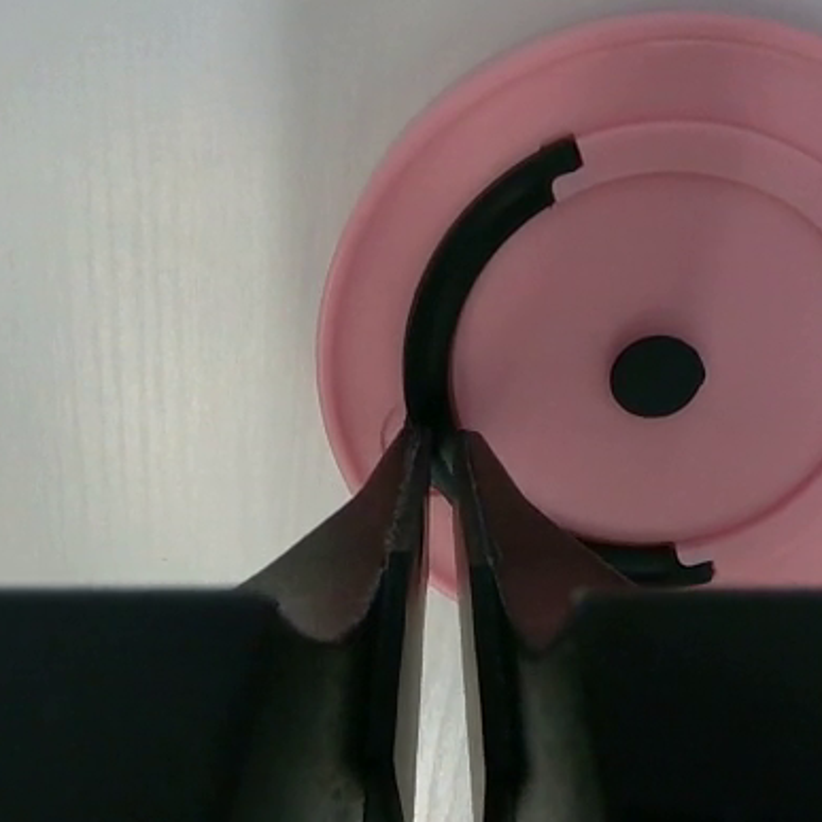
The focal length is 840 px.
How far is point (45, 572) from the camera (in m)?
0.19
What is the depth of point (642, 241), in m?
0.15
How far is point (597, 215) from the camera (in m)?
0.15
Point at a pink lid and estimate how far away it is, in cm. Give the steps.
Location: (772, 211)
Endpoints: (611, 540), (749, 19)
Apparent size = √((749 − 611)² + (540 − 19)²) = 539 px
Real size ≈ 10.2 cm
Depth = focal length × real size / apparent size = 840 × 10.2 / 539 = 15.9 cm
